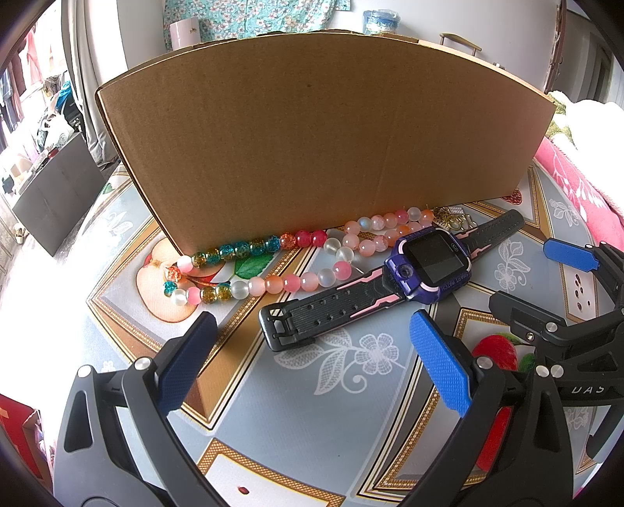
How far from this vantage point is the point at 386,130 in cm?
9.6

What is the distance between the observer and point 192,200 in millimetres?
100

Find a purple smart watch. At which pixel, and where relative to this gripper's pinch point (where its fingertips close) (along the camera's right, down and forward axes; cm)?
(429, 265), offset (6.2, -2.6, -1.4)

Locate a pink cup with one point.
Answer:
[185, 33]

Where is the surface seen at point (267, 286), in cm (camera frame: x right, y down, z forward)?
(-2.3, 1.8, 11.9)

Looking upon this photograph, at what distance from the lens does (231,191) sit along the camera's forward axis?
4.06 inches

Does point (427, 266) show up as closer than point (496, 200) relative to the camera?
Yes

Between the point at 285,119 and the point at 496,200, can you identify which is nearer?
the point at 285,119

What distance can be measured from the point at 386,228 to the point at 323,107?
0.087 metres

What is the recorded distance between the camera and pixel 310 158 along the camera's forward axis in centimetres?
10.0

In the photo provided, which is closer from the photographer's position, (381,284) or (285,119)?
(285,119)

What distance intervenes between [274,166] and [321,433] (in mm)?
117

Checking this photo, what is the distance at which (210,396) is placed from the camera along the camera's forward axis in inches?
3.51

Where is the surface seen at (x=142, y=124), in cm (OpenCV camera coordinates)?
(-6.3, -4.6, 6.2)

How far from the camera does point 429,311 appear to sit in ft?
0.374

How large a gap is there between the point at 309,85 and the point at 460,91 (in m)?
0.075

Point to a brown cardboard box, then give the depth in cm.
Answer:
(320, 136), 9.2 cm

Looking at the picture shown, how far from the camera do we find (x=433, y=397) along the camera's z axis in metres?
0.086

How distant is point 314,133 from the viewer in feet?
0.295

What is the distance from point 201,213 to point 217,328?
57mm
